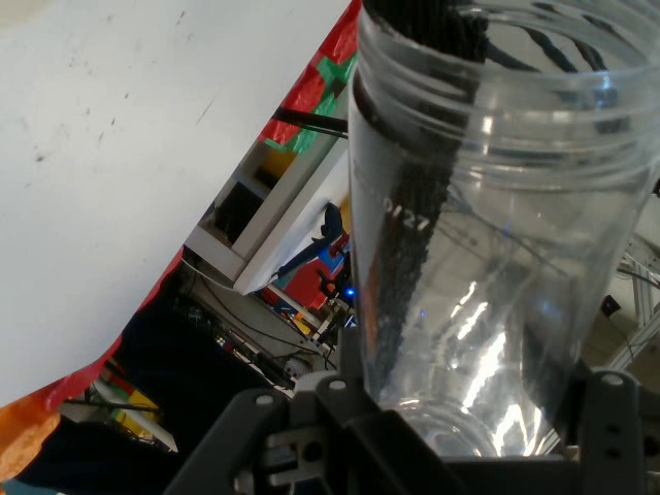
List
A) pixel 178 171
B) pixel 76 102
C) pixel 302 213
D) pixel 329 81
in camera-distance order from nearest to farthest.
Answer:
pixel 76 102, pixel 178 171, pixel 329 81, pixel 302 213

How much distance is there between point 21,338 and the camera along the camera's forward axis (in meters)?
0.457

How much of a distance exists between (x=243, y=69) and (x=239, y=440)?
0.427 meters

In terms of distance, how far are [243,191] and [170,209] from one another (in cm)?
165.4

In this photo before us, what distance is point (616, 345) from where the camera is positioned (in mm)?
3796

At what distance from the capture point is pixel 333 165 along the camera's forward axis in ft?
3.840

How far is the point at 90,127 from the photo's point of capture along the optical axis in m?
0.353

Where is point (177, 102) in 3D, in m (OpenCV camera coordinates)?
(-0.105, -0.100, 0.431)

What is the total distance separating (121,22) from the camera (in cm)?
31.6

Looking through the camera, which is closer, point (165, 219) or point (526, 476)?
point (526, 476)

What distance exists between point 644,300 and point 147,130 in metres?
3.742

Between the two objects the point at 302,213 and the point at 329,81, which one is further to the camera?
the point at 302,213

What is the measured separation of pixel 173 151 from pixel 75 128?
141mm

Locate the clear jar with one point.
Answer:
(486, 218)

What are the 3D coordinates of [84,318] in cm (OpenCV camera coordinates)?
(-21.4, 6.2, 54.6)

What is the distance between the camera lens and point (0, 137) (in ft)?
0.954

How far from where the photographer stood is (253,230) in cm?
110.8

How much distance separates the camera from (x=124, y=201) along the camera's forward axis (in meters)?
0.460
